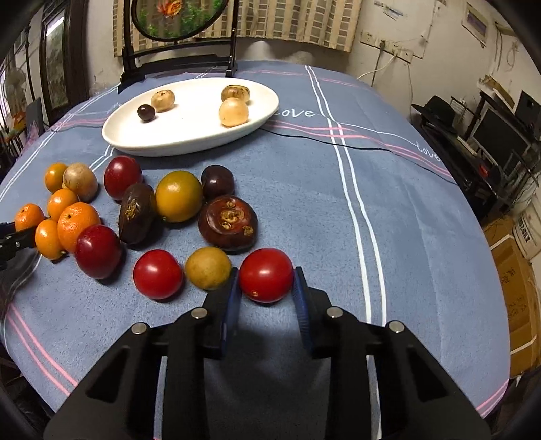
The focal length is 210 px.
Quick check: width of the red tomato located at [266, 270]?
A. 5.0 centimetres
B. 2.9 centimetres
B.
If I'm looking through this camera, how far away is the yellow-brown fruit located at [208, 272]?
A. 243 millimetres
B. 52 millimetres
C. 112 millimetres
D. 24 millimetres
C.
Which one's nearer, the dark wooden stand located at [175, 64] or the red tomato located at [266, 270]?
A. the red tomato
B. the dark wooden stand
A.
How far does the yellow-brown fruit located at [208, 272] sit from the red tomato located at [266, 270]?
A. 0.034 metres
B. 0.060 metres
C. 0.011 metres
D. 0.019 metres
A.
